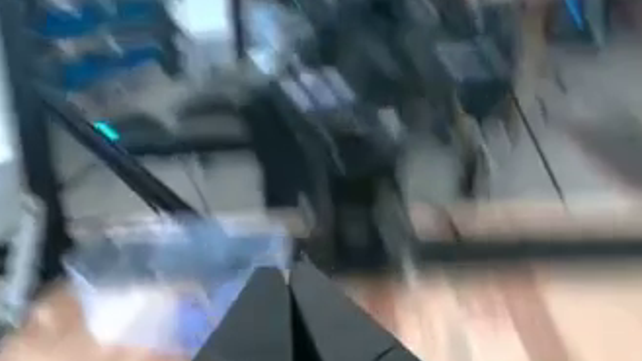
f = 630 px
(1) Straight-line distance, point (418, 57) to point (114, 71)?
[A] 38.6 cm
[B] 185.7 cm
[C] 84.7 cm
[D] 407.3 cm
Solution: D
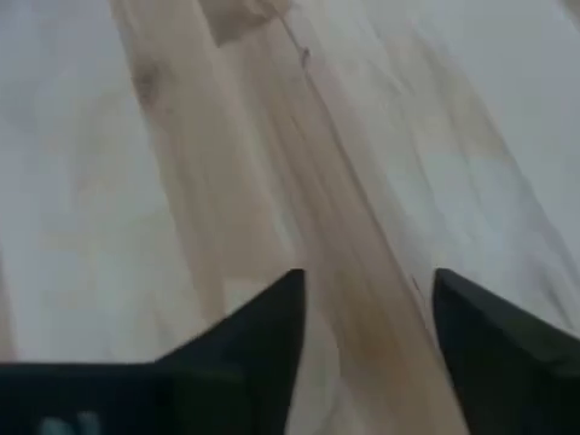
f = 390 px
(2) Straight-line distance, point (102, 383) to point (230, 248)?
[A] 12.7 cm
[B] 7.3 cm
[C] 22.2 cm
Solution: A
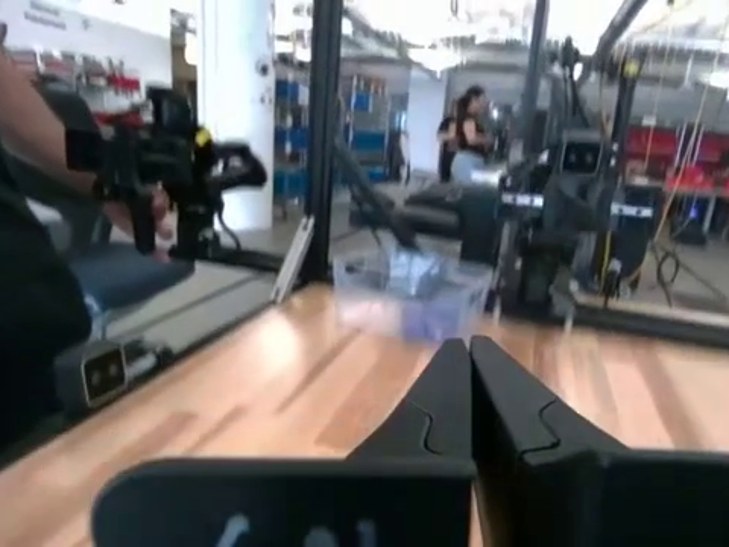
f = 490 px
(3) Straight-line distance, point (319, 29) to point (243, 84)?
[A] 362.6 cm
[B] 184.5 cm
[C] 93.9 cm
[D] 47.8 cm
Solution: A
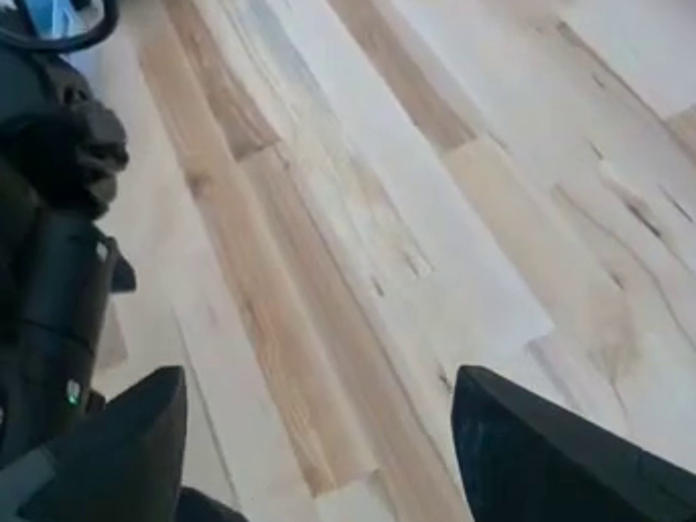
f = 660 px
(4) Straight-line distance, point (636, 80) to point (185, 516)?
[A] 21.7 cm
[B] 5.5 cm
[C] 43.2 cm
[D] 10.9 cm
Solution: C
